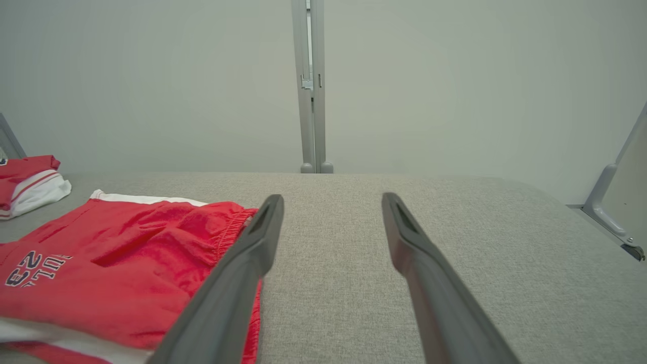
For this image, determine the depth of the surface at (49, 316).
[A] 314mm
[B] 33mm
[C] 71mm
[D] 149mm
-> [D] 149mm
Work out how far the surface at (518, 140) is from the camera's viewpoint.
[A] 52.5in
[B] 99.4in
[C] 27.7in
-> [C] 27.7in
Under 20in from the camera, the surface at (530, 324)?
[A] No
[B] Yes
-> [B] Yes
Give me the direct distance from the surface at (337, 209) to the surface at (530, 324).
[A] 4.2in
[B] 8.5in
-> [B] 8.5in
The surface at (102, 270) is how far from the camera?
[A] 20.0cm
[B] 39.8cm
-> [A] 20.0cm
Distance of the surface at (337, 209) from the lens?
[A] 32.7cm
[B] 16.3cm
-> [A] 32.7cm
